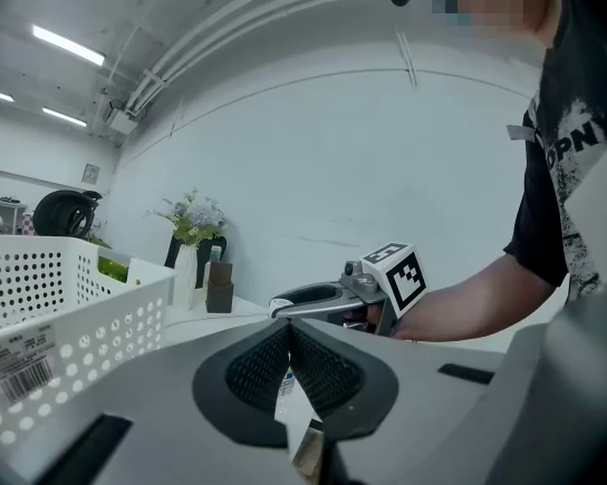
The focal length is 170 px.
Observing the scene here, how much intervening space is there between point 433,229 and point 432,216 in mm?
54

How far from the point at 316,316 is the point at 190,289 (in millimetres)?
452

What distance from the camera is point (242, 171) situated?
103.4cm

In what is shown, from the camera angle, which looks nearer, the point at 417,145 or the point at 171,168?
the point at 417,145

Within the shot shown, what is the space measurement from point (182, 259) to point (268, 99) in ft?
4.137

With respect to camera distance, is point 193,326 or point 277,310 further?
point 193,326

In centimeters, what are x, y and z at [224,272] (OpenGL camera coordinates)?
(-28.7, -11.3, -57.6)

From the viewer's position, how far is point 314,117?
2.855 ft

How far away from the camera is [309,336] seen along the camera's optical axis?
0.088m

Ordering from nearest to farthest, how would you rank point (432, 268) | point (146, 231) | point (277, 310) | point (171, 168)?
point (277, 310)
point (432, 268)
point (171, 168)
point (146, 231)

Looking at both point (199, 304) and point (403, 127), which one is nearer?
point (199, 304)

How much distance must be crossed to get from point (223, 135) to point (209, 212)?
3.837 ft

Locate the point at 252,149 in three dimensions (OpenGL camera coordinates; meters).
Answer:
(-0.335, 0.628, -1.015)

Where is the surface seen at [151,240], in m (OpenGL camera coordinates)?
(-1.747, 0.013, -1.509)

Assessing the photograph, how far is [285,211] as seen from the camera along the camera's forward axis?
90.4 cm

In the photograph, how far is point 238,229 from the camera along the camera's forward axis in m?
1.014

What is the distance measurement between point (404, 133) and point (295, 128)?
616 millimetres

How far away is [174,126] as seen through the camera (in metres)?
1.540

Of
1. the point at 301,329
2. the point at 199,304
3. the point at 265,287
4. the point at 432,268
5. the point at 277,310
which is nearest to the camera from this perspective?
the point at 301,329

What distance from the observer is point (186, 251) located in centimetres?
44.2

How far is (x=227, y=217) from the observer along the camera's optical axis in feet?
3.465

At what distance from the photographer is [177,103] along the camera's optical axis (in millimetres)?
1630

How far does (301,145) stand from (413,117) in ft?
2.059
